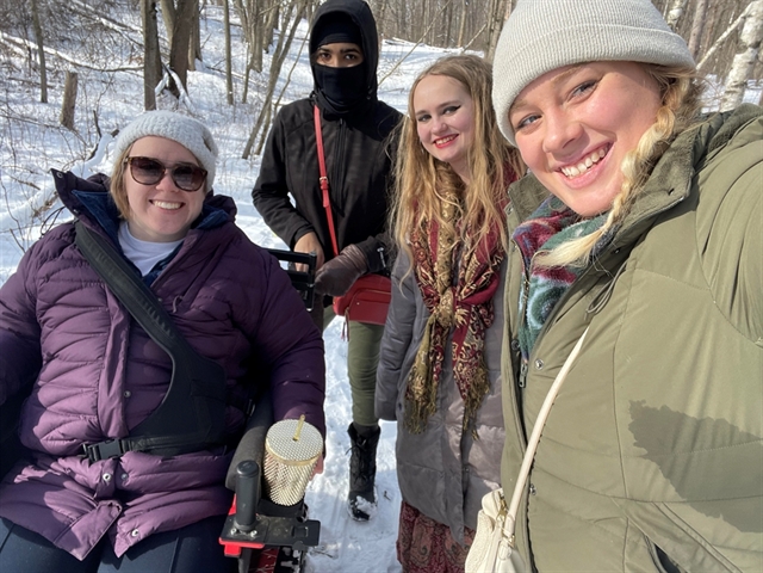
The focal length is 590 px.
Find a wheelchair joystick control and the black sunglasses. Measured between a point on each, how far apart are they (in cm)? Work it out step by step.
Wheelchair joystick control: pixel (247, 494), depth ≈ 92.5 cm
Black sunglasses: pixel (159, 170), depth ≈ 115.7 cm
Offset across the image ≈ 60.3 cm
Depth offset = 115.7 − 92.5 = 23.2 cm
Distance = √(offset across the image² + depth offset²) = √(60.3² + 23.2²) = 64.6 cm
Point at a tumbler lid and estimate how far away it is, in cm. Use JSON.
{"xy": [293, 442], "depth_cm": 96.4}
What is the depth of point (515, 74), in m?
0.763
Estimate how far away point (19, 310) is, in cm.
114.6
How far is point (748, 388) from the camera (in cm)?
59.1
